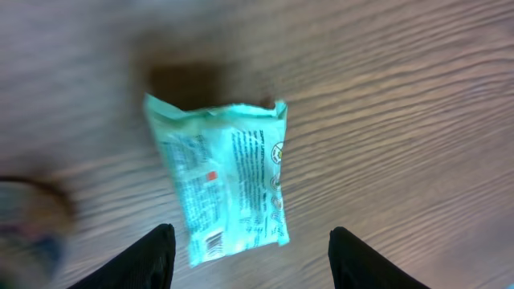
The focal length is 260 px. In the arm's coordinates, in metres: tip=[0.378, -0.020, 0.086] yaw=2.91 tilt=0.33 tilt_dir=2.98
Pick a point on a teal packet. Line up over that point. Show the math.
Teal packet: at (220, 143)
Going straight down, the gripper lands at: (220, 164)
Gap right in the image ~ 0.000 m
Gap up in the image ~ 0.013 m
Image right, in the arm's axes = (cos(yaw), sin(yaw)) = (cos(2.91), sin(2.91)) = (-0.973, 0.230)
Image up, in the arm's axes = (-sin(yaw), cos(yaw)) = (-0.230, -0.973)
Move = gap right * image right + gap up * image up = 0.000 * (-0.973, 0.230) + 0.013 * (-0.230, -0.973) = (-0.003, -0.013) m
Goal = tip + move = (0.378, -0.020) + (-0.003, -0.013) = (0.375, -0.033) m
Distance to move = sqrt((-0.003)**2 + (-0.013)**2) = 0.013 m
Lined up before the move (within 0.02 m)? 0.013 < 0.02, so yes
